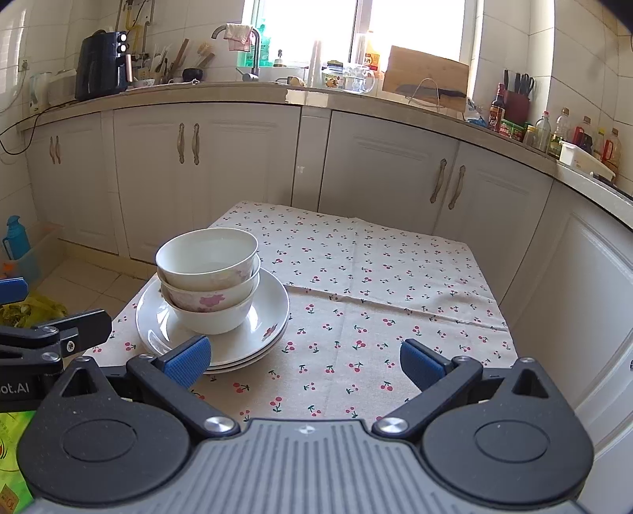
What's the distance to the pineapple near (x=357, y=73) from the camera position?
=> I'd need a view that shows the pineapple, and this one doesn't.
